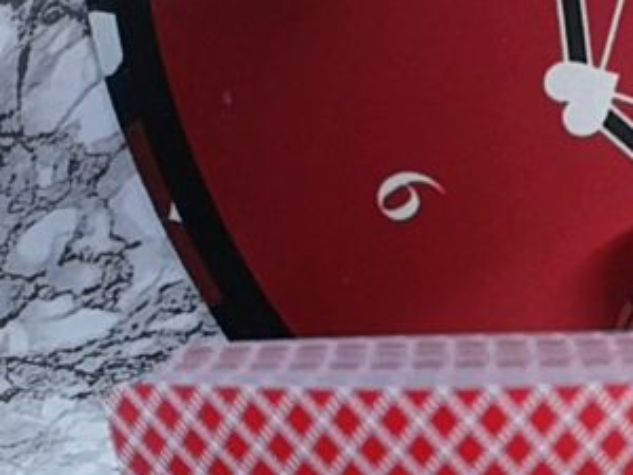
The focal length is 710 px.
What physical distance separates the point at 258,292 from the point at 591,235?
7.5 cm

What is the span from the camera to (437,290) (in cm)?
15.4

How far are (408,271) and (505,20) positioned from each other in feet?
0.190

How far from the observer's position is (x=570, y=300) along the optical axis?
15.0 cm

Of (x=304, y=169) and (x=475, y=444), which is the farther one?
(x=304, y=169)

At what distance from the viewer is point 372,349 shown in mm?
63

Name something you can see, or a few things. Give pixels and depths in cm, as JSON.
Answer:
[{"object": "round mat", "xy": [416, 51], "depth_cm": 14.5}]

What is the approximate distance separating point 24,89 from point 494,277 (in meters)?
0.120

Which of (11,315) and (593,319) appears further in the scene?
(11,315)

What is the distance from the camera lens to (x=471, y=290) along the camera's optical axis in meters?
0.153

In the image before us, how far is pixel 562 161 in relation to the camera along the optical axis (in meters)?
0.144

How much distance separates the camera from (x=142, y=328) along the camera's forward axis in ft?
0.559

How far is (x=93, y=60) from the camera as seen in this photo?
0.159 meters

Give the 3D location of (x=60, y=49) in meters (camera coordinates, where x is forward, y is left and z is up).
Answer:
(0.160, 0.062, 0.043)

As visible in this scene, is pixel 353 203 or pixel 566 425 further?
pixel 353 203

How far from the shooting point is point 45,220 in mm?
169

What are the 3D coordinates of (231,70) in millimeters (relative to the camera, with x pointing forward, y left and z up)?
(152, 19, 36)

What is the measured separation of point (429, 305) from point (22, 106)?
0.355 feet
